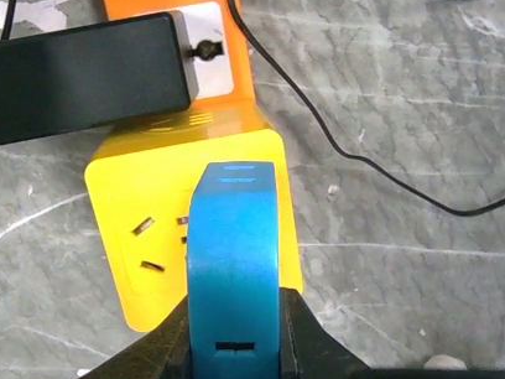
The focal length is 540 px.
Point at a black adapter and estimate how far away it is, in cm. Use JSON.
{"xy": [89, 77], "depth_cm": 16.1}
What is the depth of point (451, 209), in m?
0.267
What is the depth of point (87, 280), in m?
0.265
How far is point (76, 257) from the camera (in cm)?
26.0
